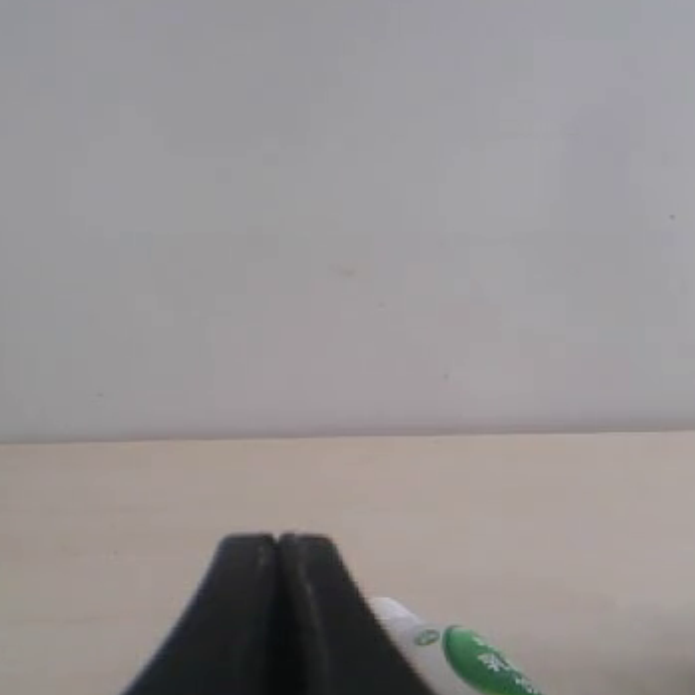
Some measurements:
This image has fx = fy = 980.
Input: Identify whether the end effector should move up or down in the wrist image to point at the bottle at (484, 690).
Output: That's a move down.
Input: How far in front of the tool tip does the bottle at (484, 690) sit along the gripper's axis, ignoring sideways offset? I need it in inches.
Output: 7.7 inches.
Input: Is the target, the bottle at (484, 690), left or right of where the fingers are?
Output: I'm going with right.
